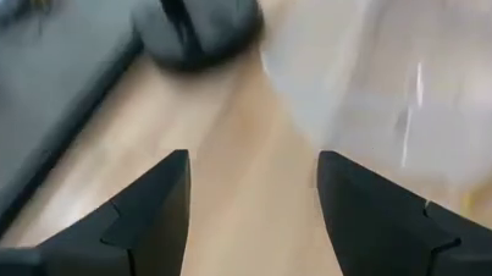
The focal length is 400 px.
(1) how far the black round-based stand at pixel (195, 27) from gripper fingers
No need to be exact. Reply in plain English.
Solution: roughly 280 millimeters
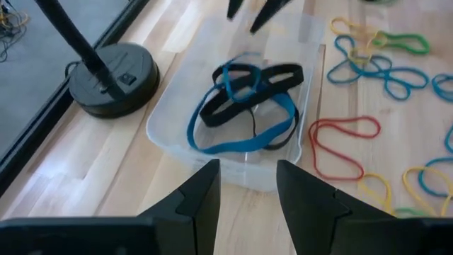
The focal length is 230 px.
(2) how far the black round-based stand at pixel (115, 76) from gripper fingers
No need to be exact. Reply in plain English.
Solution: roughly 288 millimeters
